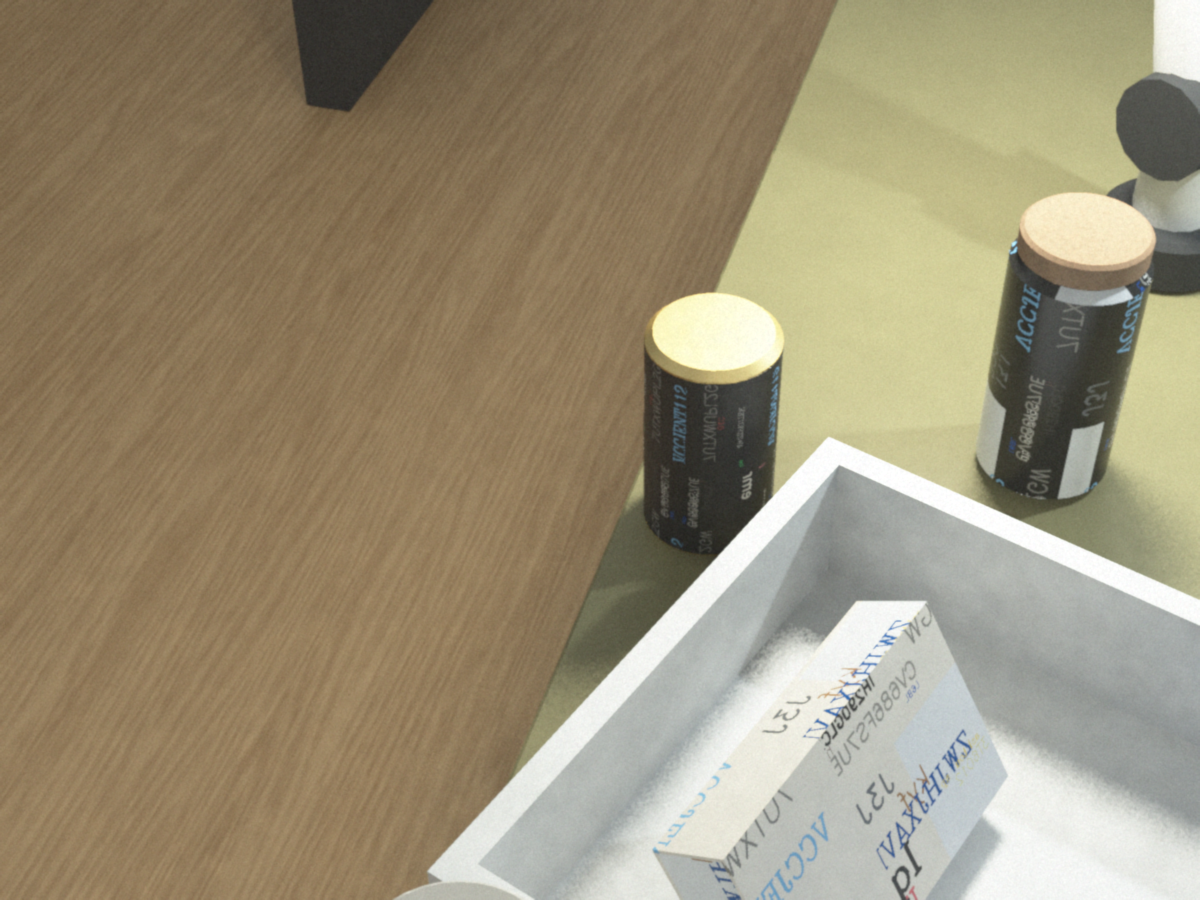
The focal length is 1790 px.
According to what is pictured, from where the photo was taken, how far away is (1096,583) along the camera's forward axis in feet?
2.59

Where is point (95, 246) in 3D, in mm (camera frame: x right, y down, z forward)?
(-664, -268, 2358)

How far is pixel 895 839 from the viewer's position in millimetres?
718

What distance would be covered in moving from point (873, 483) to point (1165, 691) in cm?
16.0

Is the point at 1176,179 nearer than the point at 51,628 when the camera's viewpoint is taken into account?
Yes

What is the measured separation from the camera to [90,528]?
196.7cm

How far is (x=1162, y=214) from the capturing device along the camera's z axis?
104.2 cm

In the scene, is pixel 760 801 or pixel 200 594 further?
pixel 200 594

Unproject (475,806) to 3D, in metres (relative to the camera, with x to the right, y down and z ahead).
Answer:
(-0.117, 0.335, 1.685)

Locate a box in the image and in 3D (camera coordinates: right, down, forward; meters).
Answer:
(845, 775), at (0.096, 0.127, 0.699)

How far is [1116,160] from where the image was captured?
3.821 feet

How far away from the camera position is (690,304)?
859mm

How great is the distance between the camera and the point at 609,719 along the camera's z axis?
73.4cm

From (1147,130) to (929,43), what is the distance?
300 mm

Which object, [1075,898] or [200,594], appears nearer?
[1075,898]

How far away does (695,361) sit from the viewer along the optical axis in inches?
32.59

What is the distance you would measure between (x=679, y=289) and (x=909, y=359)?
1.26 m

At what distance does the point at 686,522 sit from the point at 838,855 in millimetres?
233
